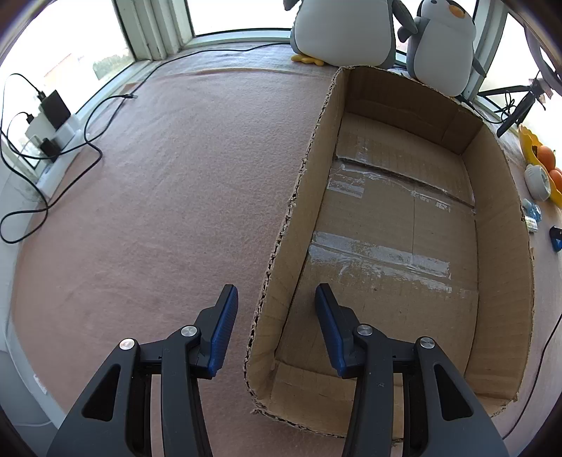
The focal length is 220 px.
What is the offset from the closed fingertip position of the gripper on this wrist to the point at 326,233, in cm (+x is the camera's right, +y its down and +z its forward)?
(3.4, -3.6, 1.6)

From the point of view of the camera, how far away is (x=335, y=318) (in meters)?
0.088

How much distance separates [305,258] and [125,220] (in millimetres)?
161

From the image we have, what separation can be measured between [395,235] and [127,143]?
0.309 metres

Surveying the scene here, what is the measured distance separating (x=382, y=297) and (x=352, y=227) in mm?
53

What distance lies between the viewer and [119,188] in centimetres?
17.9

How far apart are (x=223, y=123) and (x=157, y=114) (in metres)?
0.115

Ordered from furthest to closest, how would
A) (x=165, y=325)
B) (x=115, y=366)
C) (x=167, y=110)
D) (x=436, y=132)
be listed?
(x=167, y=110) → (x=436, y=132) → (x=165, y=325) → (x=115, y=366)

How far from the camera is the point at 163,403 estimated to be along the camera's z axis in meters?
0.041

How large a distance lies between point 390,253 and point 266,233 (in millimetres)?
91

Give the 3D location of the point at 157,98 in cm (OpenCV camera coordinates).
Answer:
(-18.7, -21.1, 25.0)

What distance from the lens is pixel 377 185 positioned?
162 millimetres

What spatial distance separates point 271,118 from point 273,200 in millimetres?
104

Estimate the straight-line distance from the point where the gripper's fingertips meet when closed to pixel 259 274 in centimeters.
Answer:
1.8

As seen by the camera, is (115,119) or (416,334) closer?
(416,334)

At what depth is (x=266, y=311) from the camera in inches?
3.09

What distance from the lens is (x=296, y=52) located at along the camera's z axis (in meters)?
0.274

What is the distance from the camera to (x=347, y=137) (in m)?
0.181

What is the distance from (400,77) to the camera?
144 millimetres

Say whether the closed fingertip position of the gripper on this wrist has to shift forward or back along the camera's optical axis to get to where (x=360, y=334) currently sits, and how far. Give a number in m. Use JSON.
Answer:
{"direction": "back", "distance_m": 0.057}

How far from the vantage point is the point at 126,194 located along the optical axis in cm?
17.5

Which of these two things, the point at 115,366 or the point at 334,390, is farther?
the point at 334,390

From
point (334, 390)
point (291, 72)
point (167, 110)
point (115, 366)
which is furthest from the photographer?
point (291, 72)

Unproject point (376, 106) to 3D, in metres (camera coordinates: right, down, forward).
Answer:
(0.105, -0.136, 0.184)

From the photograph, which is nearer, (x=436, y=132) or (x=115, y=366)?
(x=115, y=366)

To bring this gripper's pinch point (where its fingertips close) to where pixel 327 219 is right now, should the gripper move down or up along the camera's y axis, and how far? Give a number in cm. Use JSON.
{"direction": "up", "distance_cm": 4.5}

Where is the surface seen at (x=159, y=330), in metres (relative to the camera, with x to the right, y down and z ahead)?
(-0.083, 0.068, 0.126)
